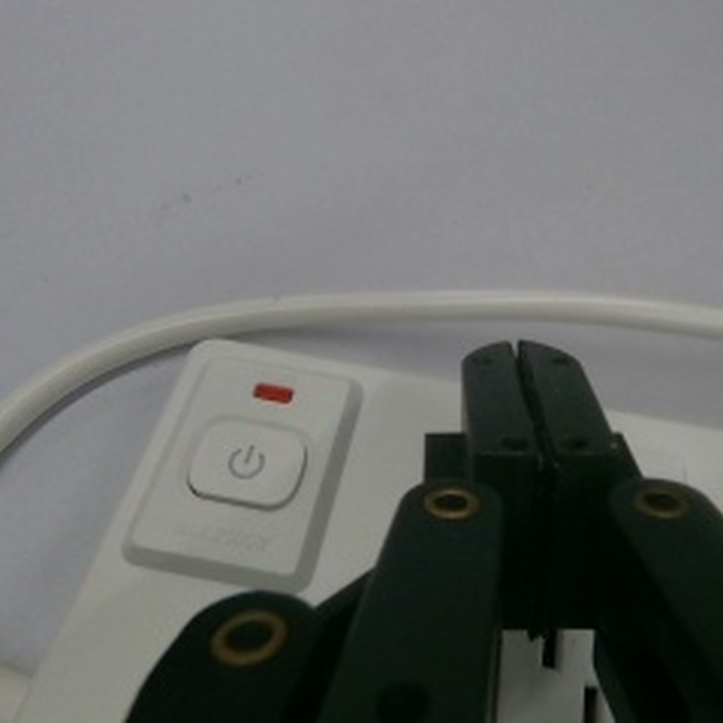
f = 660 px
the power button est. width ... 1.8 cm
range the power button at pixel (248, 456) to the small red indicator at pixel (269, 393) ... 1.2 cm
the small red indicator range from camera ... 11.4 cm
